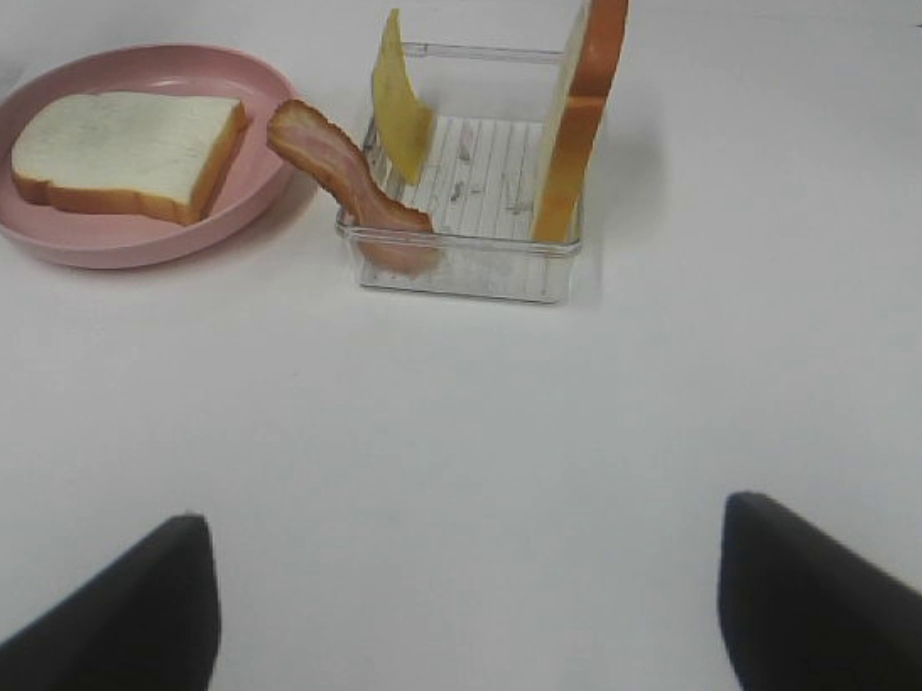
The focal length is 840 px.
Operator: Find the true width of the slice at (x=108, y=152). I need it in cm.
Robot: approximately 13.4 centimeters
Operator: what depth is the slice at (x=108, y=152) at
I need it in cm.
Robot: approximately 52.4 centimeters
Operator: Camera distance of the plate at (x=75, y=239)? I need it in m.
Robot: approximately 0.509 meters
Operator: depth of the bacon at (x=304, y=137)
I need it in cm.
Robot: approximately 44.8 centimeters
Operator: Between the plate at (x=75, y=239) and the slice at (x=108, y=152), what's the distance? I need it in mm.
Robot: approximately 59 millimeters
